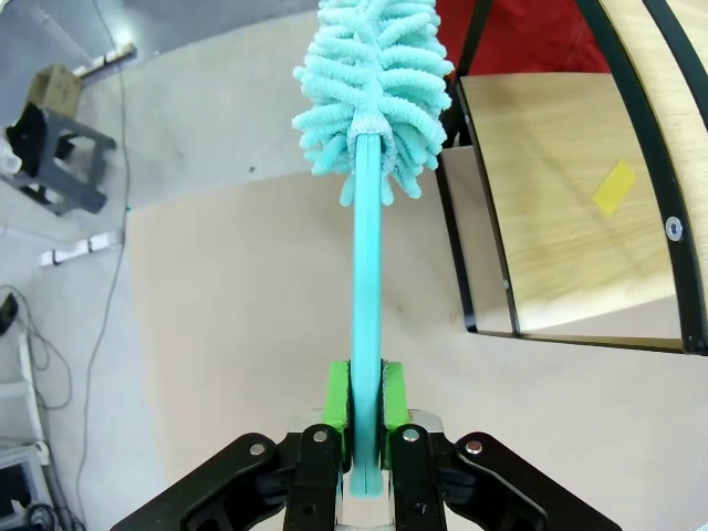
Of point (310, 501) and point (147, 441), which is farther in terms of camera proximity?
point (147, 441)

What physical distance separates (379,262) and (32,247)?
1964 mm

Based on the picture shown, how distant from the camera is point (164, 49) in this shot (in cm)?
148.6

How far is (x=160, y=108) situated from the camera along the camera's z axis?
56.69 inches

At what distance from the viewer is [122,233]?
1371mm

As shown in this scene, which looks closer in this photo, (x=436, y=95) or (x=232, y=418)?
(x=436, y=95)

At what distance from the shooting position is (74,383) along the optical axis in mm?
1305

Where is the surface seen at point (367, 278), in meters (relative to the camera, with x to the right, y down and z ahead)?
(0.002, 0.002, 0.138)

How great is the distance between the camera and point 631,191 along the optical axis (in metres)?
0.26

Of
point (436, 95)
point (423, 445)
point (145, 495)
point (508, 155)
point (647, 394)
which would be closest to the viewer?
point (423, 445)

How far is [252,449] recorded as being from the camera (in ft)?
0.32

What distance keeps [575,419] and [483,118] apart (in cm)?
34.6

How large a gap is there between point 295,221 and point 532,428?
1.155ft

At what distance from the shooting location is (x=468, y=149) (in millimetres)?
441

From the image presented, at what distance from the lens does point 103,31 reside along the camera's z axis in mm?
1535

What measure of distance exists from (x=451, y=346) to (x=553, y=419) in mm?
151

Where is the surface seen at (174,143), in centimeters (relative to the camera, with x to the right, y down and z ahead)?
(-74.1, -51.2, 141.5)

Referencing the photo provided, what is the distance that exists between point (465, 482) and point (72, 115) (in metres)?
2.04

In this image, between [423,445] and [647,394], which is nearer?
[423,445]

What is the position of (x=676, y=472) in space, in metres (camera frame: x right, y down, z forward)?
(0.432, 0.275, 0.378)

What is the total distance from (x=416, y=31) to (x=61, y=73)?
2003 mm

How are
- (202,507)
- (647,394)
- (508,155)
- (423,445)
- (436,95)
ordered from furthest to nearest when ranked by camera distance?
(647,394) → (508,155) → (436,95) → (423,445) → (202,507)

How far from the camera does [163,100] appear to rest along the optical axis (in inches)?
56.93
